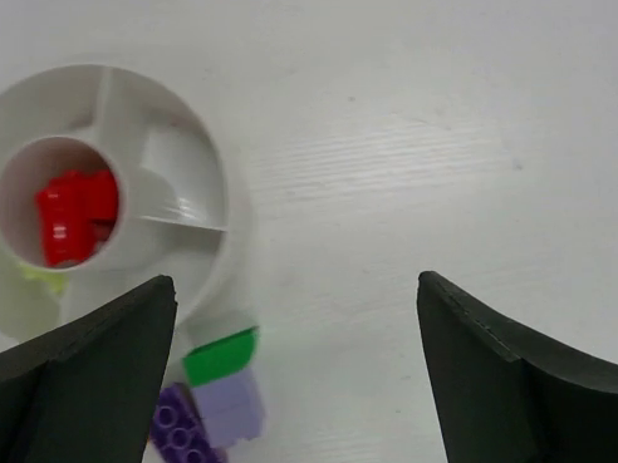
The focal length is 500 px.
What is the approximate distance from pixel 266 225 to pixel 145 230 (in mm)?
108

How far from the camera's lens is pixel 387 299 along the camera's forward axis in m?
0.34

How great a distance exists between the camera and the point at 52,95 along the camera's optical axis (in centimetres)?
26.7

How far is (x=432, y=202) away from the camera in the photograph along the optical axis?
1.106ft

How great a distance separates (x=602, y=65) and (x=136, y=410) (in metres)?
0.37

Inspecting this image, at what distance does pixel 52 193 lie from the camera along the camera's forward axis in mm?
223

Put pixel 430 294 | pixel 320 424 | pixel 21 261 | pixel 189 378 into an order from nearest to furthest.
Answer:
pixel 430 294 → pixel 21 261 → pixel 189 378 → pixel 320 424

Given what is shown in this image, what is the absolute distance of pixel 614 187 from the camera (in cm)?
33.7

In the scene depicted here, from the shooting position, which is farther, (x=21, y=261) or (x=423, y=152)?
(x=423, y=152)

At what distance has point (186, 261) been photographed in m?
0.32

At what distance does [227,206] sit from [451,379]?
0.515 feet

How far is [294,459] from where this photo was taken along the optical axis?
0.33 meters

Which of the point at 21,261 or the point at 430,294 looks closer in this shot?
the point at 430,294

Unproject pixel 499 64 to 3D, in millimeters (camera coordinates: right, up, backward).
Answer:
(133, 117, -341)

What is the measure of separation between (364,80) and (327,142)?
0.05 metres

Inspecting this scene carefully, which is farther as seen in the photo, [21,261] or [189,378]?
[189,378]

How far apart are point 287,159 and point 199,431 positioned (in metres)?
0.18

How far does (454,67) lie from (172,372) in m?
0.28

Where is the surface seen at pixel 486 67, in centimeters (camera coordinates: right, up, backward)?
(12.4, 11.5, -34.1)

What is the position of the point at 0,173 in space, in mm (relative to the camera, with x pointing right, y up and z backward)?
(-138, 26, -221)

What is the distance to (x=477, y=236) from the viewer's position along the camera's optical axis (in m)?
0.34

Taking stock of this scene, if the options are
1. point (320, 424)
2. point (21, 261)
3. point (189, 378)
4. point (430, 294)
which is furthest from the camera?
point (320, 424)

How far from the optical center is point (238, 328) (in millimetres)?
334
